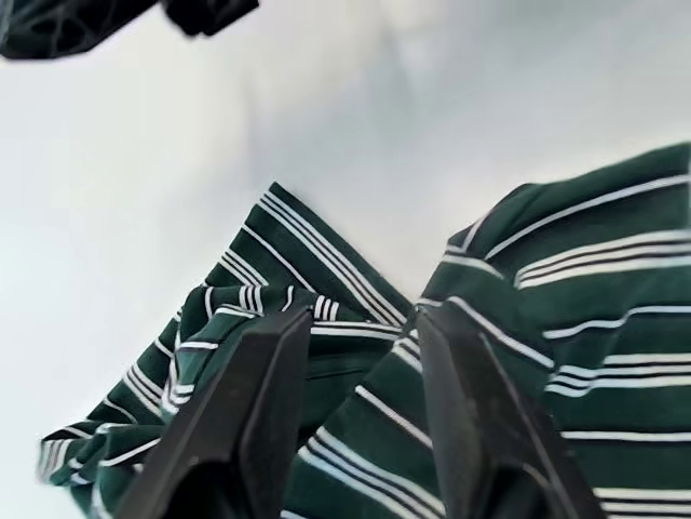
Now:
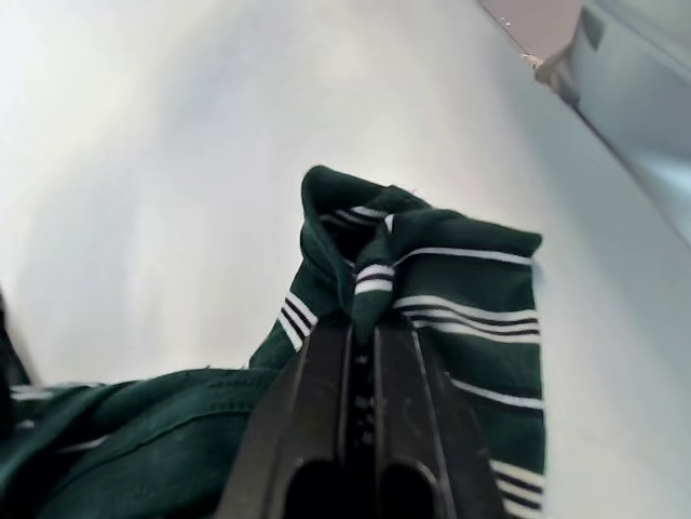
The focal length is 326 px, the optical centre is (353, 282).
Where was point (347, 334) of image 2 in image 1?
on the gripper
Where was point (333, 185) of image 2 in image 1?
moved
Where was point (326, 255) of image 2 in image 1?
moved
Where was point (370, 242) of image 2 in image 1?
moved
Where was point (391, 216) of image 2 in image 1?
moved
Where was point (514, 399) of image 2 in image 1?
moved
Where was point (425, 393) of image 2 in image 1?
on the gripper
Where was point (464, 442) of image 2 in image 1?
on the gripper
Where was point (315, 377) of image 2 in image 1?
on the gripper
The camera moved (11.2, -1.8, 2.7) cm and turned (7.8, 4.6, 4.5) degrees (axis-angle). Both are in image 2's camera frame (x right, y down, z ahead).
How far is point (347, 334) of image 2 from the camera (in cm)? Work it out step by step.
In image 1: it moves with the camera, so can't triangulate
Depth by eye ~ 7.5 cm
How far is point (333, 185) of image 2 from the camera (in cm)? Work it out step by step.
In image 1: it moved, so can't triangulate
Depth by eye ~ 9.8 cm
